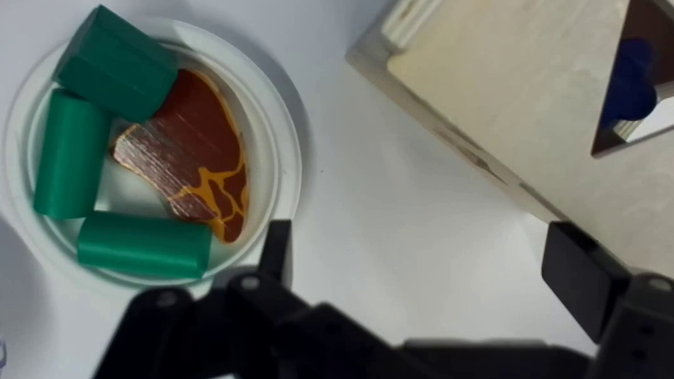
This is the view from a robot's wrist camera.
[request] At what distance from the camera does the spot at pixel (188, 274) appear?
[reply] Close to 244 mm.
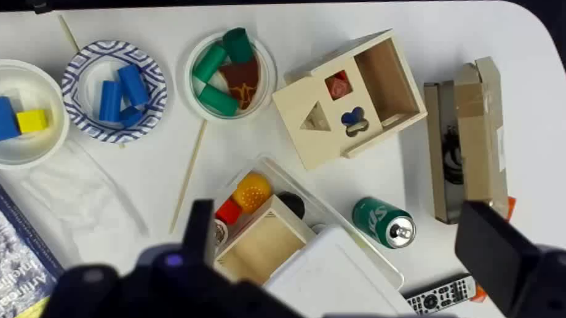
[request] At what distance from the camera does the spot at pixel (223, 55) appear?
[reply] Close to 702 mm.
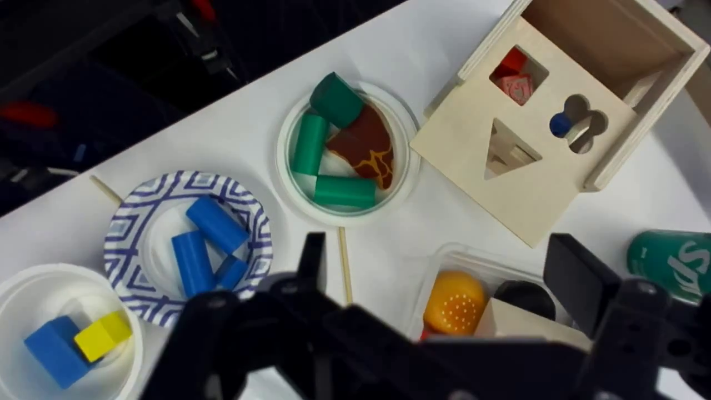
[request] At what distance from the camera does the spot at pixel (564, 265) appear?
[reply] Close to 144 mm.
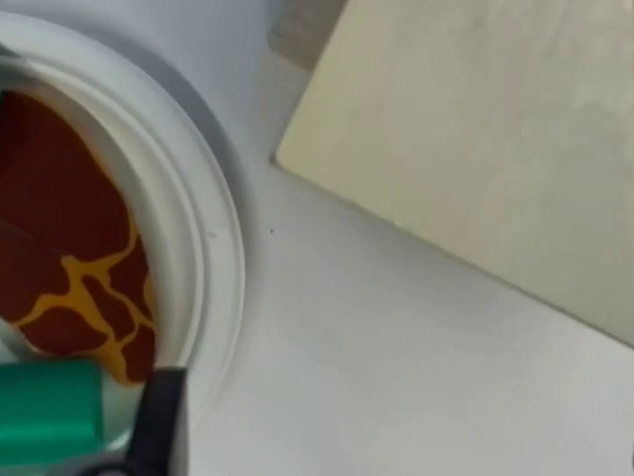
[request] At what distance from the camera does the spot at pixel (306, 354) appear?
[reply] Close to 267 mm.
